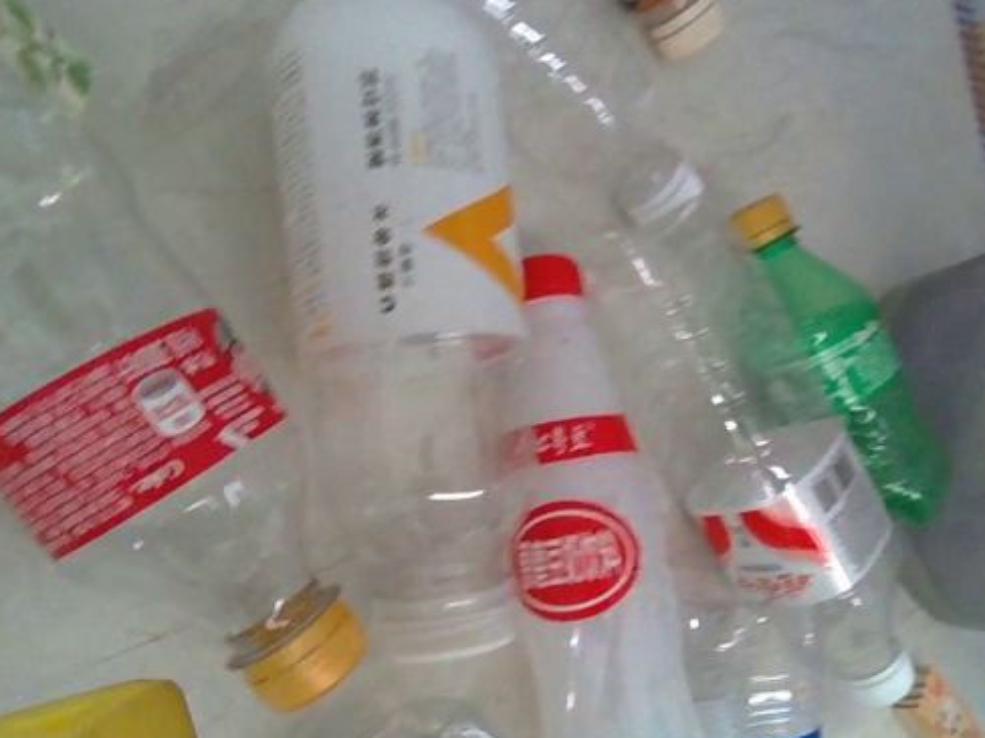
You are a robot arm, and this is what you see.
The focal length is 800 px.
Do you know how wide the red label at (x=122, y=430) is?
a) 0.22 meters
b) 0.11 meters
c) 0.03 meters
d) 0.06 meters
c
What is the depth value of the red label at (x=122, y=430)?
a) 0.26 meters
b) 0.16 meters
b
